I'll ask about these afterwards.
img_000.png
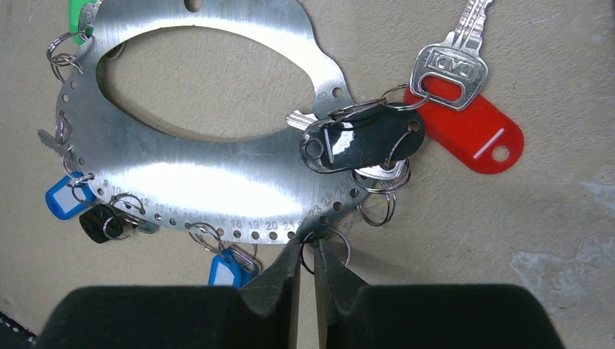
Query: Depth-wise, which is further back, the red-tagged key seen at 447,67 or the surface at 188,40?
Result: surface at 188,40
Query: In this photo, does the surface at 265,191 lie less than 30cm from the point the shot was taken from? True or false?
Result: true
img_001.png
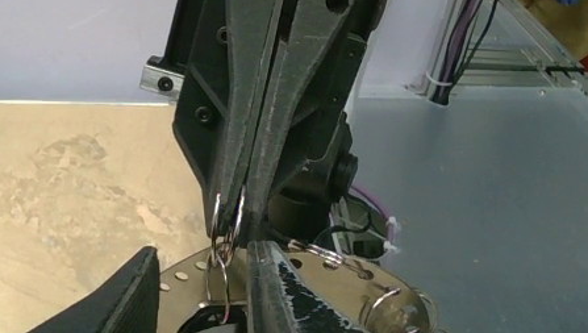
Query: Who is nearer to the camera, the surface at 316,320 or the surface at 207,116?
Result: surface at 316,320
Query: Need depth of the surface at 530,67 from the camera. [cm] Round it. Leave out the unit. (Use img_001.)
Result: 97
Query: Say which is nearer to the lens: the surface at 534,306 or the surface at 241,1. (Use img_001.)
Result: surface at 241,1
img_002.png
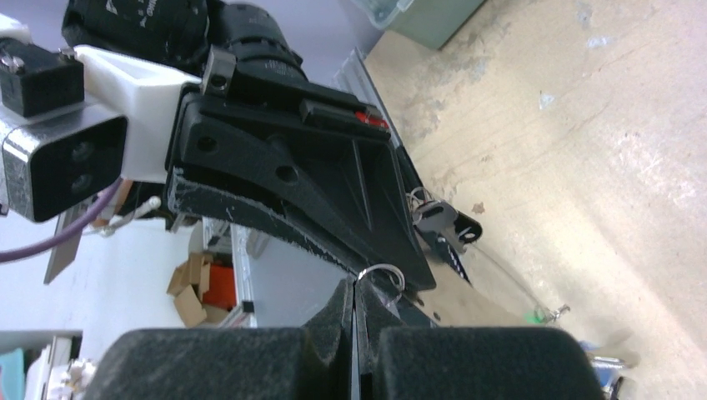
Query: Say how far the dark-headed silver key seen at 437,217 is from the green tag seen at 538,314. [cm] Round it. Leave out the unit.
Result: 21
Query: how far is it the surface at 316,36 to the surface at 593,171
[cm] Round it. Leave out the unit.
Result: 52
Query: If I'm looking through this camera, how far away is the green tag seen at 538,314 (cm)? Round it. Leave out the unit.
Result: 35
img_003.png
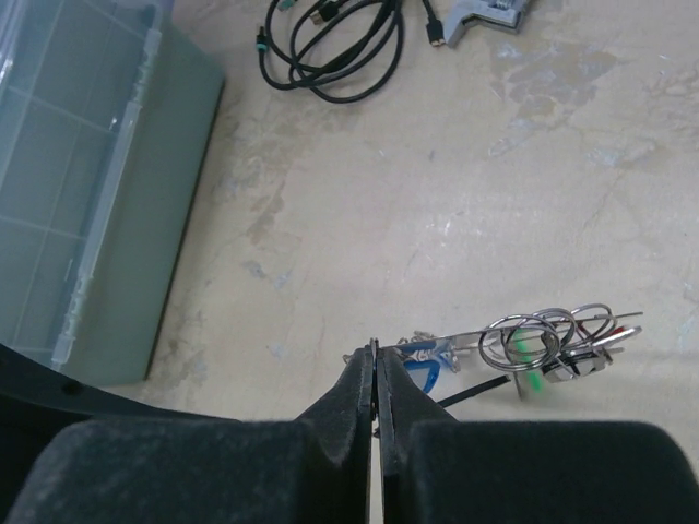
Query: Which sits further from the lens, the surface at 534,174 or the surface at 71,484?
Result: surface at 534,174
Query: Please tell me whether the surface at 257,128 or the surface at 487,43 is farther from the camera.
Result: surface at 257,128
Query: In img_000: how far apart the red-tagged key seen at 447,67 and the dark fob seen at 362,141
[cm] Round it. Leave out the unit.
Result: 4
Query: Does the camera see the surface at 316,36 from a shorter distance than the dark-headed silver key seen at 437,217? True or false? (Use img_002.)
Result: false
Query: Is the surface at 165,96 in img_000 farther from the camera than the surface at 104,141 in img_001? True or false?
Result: false
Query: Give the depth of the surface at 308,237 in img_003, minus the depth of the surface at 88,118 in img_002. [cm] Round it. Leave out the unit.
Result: 34
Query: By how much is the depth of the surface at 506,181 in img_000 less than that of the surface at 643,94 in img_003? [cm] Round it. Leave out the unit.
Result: 21
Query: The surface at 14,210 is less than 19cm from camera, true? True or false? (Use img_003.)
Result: false
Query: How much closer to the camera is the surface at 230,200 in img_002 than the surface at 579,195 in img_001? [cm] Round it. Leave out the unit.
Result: 55
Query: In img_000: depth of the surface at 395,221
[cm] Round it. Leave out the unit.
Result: 14
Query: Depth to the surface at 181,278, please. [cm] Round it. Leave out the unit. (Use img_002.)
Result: 256
